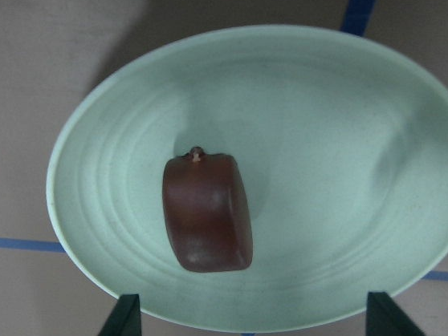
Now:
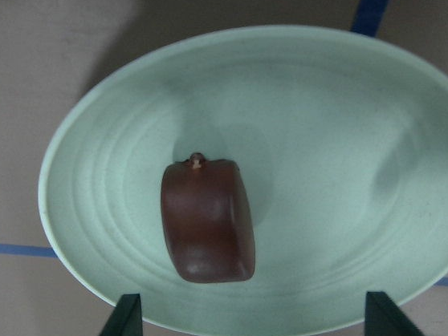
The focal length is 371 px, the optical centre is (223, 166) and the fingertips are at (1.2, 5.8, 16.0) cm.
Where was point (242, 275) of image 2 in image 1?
[240, 264]
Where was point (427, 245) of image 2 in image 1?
[417, 237]
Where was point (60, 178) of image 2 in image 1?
[67, 171]
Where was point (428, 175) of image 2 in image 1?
[416, 169]
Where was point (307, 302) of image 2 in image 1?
[304, 295]
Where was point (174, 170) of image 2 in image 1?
[175, 164]
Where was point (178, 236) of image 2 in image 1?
[179, 227]
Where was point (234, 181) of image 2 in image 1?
[232, 175]
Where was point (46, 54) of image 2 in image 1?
[55, 53]
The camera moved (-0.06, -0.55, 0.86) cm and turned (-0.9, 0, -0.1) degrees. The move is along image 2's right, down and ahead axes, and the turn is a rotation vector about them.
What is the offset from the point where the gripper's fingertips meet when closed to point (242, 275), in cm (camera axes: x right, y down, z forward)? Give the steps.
Match in image 1: (240, 264)
Lens distortion: small
Corrected for the turn = (240, 264) rotated by (0.9, 0, 0.1) degrees = (240, 258)
Disparity in y = 258 - 275 = -17 px
Pixels from centre = 258 - 166 = 92 px
Depth = (focal length * move down - pixels from centre * move ahead) / disparity = (371 * (-0.55) - 92 * 0.86) / (-17) = (-204.05 - 79.12) / (-17) = -283.17 / (-17) = 16.7 cm
Right of the camera = (x - centre x) * depth / focal length = (242 - 223) * 16.7 / 371 = 0.9 cm
Down from the camera = (y - centre y) * depth / focal length = (275 - 166) * 16.7 / 371 = 4.9 cm
Offset = (right, down, depth) - fingertips = (0.9, 4.9, 16.7) - (1.2, 5.8, 16.0) = (-0.3, -0.9, 0.7) cm
Between the fingers? maybe
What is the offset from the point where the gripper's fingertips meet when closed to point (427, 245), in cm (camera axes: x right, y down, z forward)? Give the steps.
Match in image 1: (417, 237)
Lens distortion: small
Corrected for the turn = (417, 237) rotated by (0.9, 0, 0.1) degrees = (416, 231)
Disparity in y = 231 - 245 = -14 px
Pixels from centre = 231 - 166 = 65 px
Depth = (focal length * move down - pixels from centre * move ahead) / disparity = (371 * (-0.55) - 65 * 0.86) / (-14) = (-204.05 - 55.9) / (-14) = -259.95 / (-14) = 18.6 cm
Right of the camera = (x - centre x) * depth / focal length = (427 - 223) * 18.6 / 371 = 10.2 cm
Down from the camera = (y - centre y) * depth / focal length = (245 - 166) * 18.6 / 371 = 4.0 cm
Offset = (right, down, depth) - fingertips = (10.2, 4.0, 18.6) - (1.2, 5.8, 16.0) = (9.0, -1.8, 2.6) cm
Between the fingers? no
